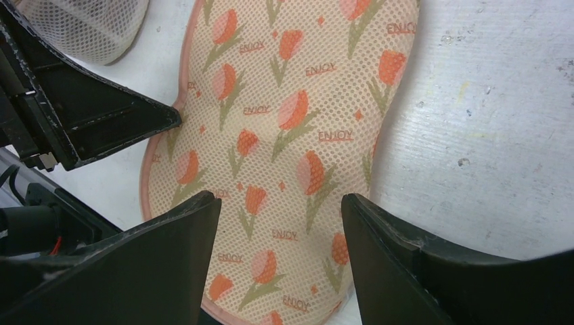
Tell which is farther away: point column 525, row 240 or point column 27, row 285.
point column 525, row 240

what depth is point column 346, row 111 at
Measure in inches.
~7.5 inches

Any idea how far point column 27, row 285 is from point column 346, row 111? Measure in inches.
~6.9 inches

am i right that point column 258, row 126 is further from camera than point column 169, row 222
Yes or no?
yes

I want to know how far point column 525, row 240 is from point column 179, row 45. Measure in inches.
~13.4 inches

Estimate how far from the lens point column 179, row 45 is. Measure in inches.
~12.5 inches

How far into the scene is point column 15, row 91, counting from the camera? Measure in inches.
~6.7 inches

